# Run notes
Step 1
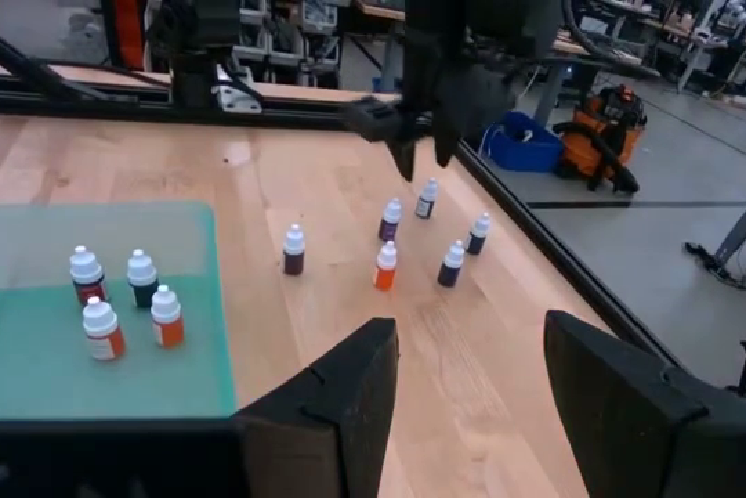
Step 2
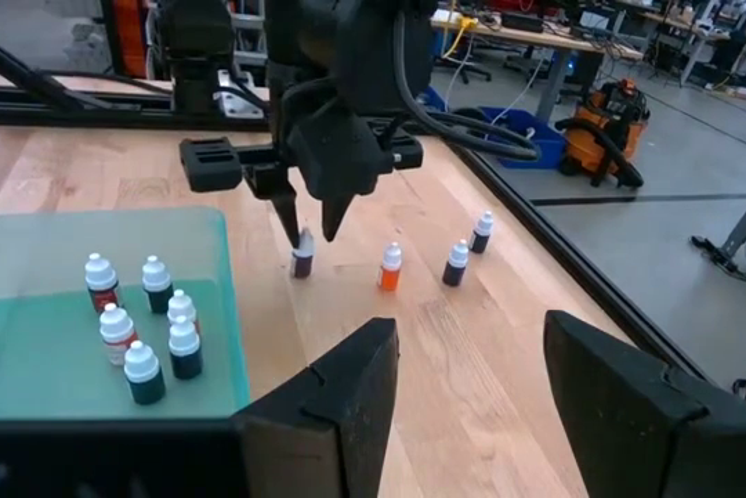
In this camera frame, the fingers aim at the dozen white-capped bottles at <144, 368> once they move down.
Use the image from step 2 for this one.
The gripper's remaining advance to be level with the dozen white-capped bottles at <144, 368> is 13.0 cm.
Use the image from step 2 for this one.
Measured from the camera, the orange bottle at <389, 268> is 40.4 cm away.
